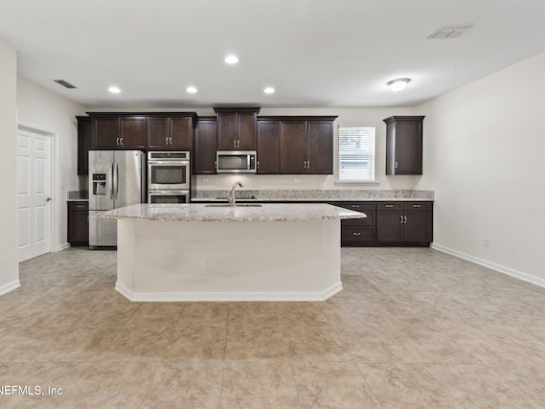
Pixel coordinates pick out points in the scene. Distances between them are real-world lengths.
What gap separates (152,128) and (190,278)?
3.55 m

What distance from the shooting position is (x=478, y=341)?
2.30m

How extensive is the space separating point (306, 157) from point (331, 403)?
15.4ft

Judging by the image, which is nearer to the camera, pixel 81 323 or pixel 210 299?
pixel 81 323

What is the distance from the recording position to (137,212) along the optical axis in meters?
2.83

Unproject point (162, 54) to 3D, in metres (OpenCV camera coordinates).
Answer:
(-1.27, -1.72, 3.57)

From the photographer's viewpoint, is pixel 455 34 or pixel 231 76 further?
pixel 231 76

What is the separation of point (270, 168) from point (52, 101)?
3.78 m

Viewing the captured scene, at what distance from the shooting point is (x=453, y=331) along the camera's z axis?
2.45 metres

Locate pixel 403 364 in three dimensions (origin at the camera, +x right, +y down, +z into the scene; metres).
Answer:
(0.82, 1.00, 1.99)

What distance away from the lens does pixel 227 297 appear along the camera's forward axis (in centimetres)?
305

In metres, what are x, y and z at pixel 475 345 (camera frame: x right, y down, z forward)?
(1.42, 0.98, 2.24)

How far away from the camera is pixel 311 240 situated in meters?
3.08

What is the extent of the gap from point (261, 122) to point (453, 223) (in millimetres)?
3718

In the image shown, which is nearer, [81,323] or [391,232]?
[81,323]

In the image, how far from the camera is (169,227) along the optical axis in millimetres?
3006

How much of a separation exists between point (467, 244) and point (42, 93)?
694cm

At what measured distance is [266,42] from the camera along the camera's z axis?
10.9 ft

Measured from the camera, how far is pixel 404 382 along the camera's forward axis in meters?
1.81

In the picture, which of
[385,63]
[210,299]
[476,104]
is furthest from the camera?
[476,104]

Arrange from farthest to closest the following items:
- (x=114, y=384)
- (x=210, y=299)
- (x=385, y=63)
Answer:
(x=385, y=63), (x=210, y=299), (x=114, y=384)

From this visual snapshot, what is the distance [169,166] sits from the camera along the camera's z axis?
5.52 meters

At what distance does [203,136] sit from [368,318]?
4.41 m
